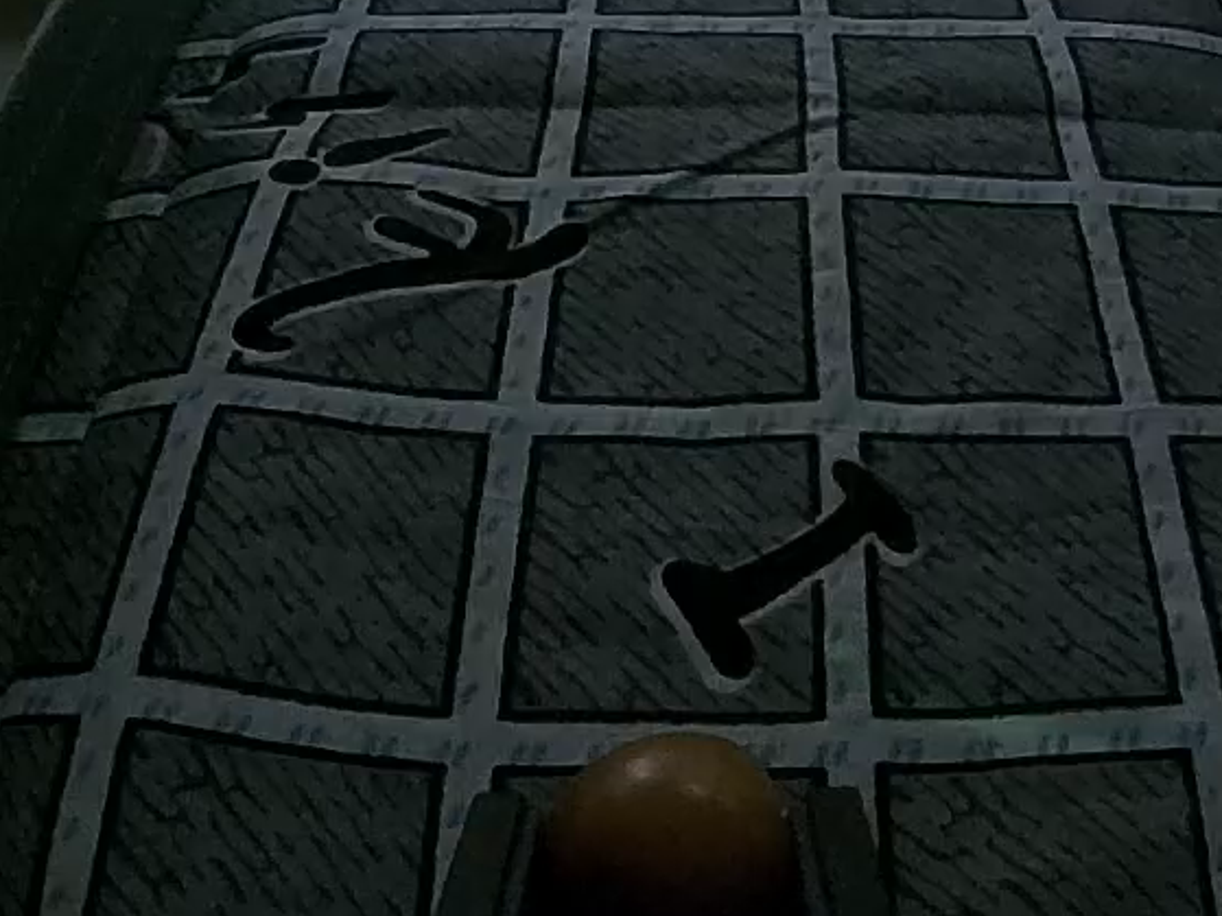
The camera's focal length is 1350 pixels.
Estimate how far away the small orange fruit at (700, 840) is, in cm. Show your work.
True span ≈ 2.1 cm
Edges: (541, 840), (792, 840)
Apparent span = 792 - 541 = 251 px
Depth = focal length × true span / apparent span = 1350 × 2.1 / 251 = 11.3 cm
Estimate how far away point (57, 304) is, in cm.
17.3
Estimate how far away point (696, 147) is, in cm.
19.3
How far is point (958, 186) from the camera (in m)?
0.189
